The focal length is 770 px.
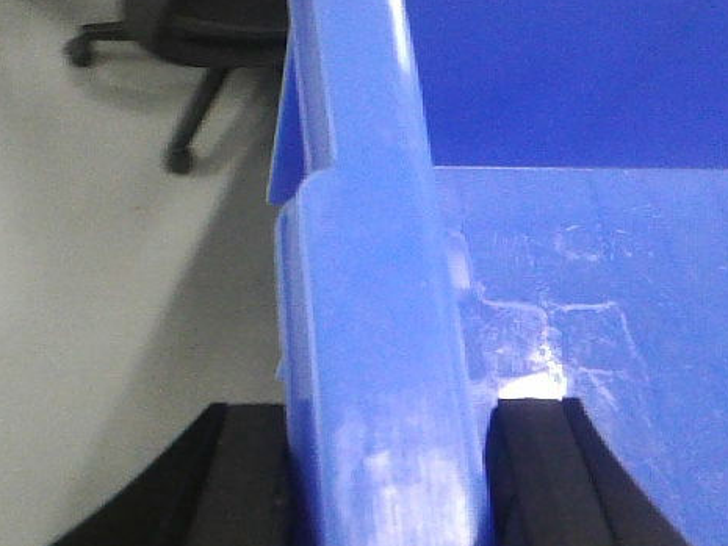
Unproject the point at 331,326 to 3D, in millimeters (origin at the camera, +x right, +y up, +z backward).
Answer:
(-5, -7, -105)

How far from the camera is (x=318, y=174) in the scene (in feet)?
0.334

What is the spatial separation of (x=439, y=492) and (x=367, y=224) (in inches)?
1.34

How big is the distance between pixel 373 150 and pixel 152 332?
129.5 cm

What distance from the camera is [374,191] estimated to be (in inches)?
4.00

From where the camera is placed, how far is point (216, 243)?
145.2 cm

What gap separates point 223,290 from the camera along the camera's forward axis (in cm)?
141.2

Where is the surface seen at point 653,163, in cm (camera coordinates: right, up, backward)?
(12.1, 4.6, -32.1)

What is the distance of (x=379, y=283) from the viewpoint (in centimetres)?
10.7

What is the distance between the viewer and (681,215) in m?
0.328

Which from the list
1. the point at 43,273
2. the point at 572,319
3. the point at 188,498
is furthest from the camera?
the point at 43,273

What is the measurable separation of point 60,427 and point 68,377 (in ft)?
0.267

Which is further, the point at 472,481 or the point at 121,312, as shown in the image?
the point at 121,312

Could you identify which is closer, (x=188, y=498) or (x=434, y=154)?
(x=188, y=498)

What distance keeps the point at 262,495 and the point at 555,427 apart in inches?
1.41

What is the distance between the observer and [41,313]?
1.301m

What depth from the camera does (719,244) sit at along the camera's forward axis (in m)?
0.327

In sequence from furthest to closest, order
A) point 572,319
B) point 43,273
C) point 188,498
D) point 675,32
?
point 43,273, point 572,319, point 675,32, point 188,498

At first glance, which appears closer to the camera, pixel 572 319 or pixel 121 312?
pixel 572 319

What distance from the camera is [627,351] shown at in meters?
0.302

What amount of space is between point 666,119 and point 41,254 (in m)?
1.248

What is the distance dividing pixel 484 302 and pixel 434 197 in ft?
0.725

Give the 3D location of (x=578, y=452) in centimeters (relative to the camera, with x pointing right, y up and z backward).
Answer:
(2.5, -2.1, -9.2)
